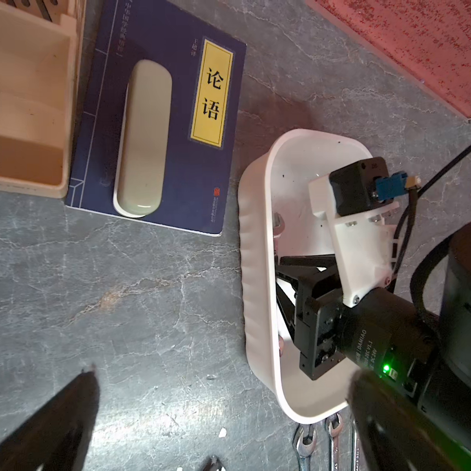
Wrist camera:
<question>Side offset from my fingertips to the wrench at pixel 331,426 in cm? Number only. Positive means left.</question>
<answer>-13.4</answer>
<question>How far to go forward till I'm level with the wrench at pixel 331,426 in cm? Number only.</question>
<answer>13.1</answer>
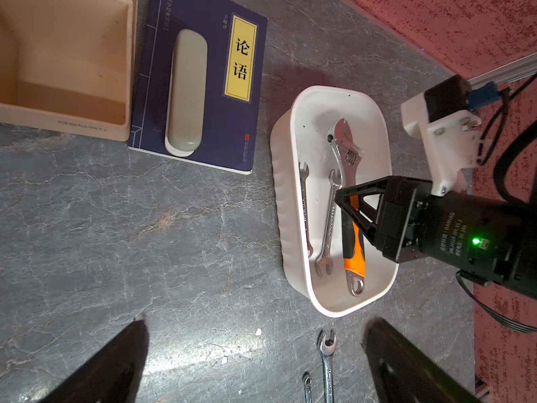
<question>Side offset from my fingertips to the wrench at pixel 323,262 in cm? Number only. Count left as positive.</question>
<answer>-9.6</answer>
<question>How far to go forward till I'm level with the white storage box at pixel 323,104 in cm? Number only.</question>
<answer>25.2</answer>
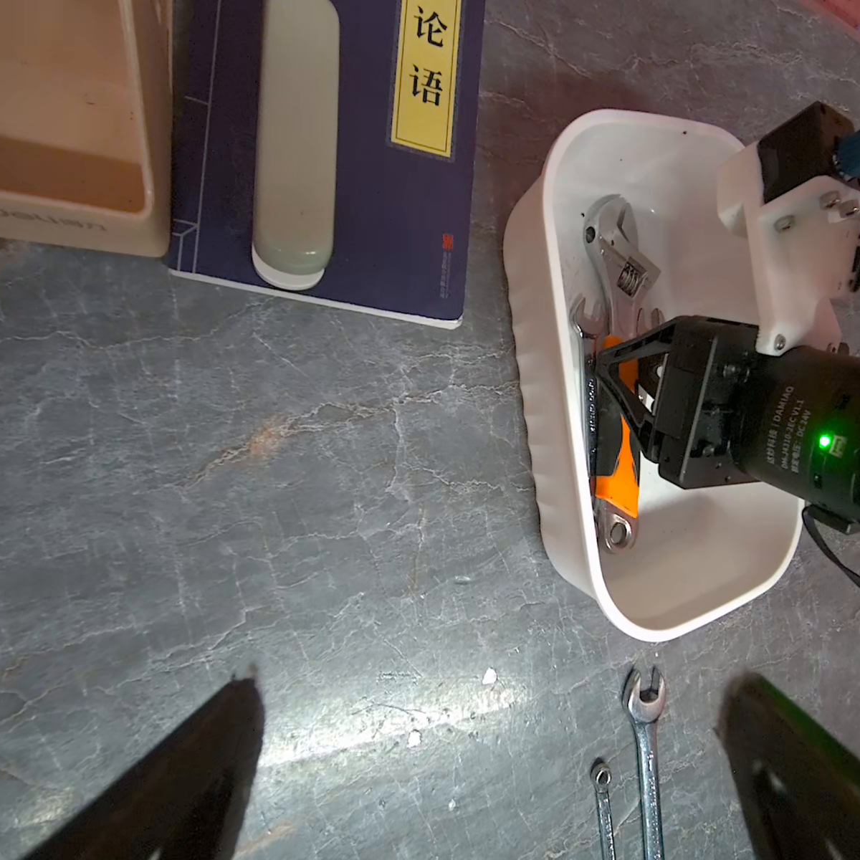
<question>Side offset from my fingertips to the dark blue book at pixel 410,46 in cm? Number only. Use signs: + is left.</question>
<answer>4.2</answer>
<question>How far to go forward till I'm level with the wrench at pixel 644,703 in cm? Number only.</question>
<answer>14.2</answer>
